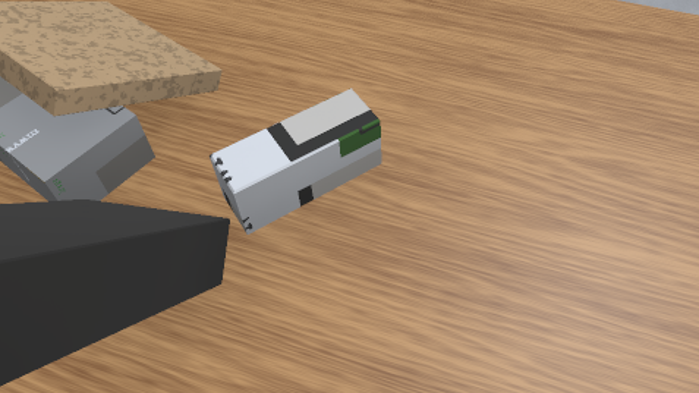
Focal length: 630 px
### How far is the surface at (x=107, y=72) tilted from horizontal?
31°.

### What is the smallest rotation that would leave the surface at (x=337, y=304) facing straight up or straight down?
0°.

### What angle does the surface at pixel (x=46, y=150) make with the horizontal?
0°.

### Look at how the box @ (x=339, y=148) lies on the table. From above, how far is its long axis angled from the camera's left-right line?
32°.

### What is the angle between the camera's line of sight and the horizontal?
55°.

